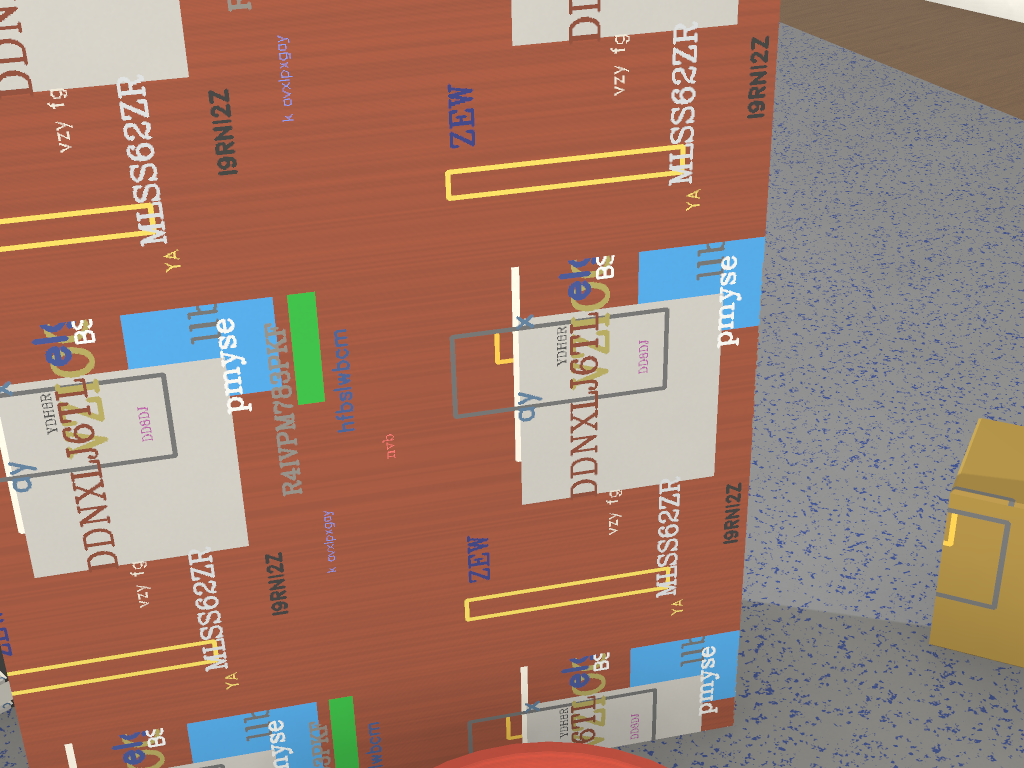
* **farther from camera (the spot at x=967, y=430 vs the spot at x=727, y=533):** spot at x=967, y=430
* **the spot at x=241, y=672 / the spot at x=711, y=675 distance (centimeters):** 10.8
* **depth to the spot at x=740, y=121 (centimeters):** 30.3
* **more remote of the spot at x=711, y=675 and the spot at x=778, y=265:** spot at x=778, y=265
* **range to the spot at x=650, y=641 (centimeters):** 36.3
